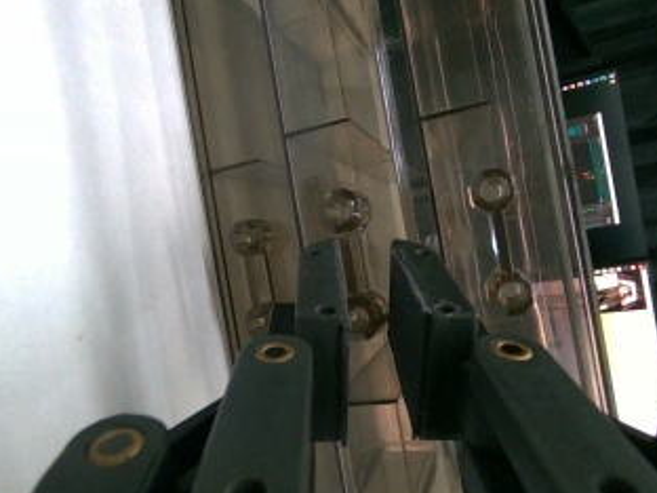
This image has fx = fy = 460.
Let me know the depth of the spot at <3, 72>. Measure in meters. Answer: 0.090 m.
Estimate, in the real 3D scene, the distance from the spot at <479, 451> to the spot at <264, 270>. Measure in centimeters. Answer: 8.1 cm.
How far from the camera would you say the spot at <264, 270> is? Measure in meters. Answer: 0.131 m.
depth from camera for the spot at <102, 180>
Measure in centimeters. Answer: 10.9 cm.
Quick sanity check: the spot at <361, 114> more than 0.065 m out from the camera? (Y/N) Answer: Y.
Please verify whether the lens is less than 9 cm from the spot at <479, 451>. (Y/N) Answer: Y.
